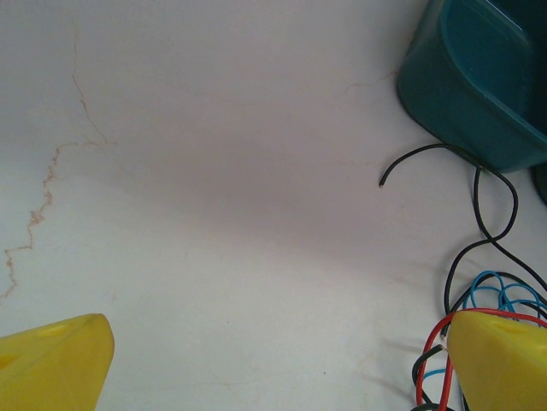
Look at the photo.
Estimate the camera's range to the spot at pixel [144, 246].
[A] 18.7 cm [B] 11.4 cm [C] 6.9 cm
[A]
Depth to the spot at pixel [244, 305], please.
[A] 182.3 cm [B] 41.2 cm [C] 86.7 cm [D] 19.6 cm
[D]
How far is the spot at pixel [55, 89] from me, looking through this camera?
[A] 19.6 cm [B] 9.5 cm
[A]
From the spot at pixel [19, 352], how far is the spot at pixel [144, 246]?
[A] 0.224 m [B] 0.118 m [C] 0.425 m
[B]
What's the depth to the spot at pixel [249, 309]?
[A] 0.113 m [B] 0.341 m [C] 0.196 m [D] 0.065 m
[C]
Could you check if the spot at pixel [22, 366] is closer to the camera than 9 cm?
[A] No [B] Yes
[B]
